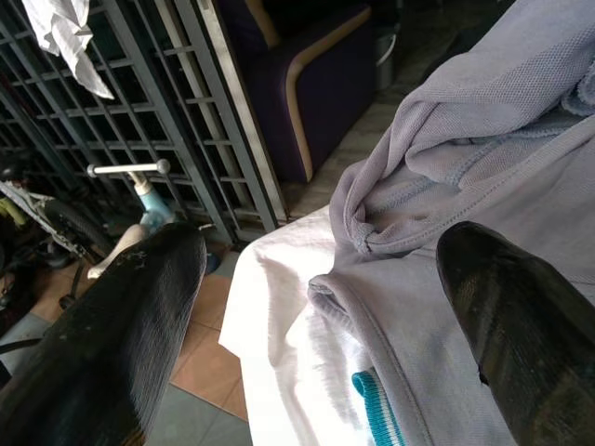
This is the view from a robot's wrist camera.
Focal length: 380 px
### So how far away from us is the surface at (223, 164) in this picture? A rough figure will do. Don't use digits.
one thousand one hundred thirty-nine millimetres

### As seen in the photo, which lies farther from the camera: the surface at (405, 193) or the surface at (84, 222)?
the surface at (84, 222)

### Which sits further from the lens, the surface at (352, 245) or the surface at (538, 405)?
the surface at (352, 245)

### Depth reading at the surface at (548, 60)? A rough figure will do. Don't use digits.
one hundred sixty-seven millimetres

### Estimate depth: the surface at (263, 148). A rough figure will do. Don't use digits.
one thousand one hundred forty-six millimetres

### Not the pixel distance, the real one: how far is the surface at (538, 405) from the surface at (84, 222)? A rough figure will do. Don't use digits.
one thousand two hundred forty-three millimetres

